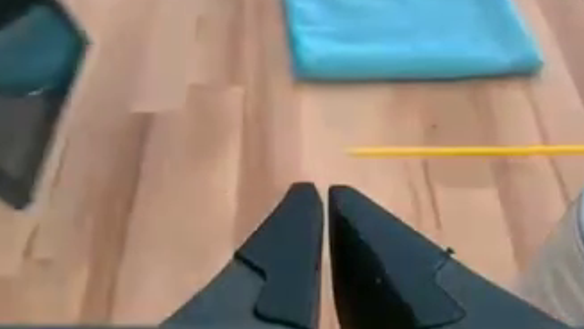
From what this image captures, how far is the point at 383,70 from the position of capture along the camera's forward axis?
0.484 metres

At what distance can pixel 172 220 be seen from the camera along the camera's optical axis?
1.295 ft

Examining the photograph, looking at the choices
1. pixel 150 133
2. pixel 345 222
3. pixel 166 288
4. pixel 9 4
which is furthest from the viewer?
pixel 150 133

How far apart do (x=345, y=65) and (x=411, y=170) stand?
11.0 cm

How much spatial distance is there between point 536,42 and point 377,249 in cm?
51.6

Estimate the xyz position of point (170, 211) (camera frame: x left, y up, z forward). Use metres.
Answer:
(0.084, -0.032, 0.400)

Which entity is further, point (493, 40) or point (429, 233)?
point (493, 40)

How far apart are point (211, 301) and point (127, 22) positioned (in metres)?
0.503

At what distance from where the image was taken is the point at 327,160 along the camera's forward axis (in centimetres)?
43.3

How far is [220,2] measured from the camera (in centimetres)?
54.5

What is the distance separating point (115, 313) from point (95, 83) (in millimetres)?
207

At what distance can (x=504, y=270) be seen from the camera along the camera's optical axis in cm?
37.9

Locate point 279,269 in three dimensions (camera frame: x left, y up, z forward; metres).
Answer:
(0.002, -0.013, 0.072)

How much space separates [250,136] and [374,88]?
0.382ft

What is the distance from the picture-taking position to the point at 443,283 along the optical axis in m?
0.069

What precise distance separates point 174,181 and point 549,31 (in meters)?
0.377

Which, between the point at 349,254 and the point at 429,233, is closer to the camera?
the point at 349,254

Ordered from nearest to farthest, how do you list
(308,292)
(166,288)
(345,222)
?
(308,292) → (345,222) → (166,288)

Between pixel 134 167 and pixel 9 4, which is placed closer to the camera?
pixel 9 4

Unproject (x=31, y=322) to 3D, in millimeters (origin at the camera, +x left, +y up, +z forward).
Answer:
(156, -94, 349)

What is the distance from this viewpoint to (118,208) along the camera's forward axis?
400mm

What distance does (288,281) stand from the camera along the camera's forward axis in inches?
2.70

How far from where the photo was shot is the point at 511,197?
16.41 inches
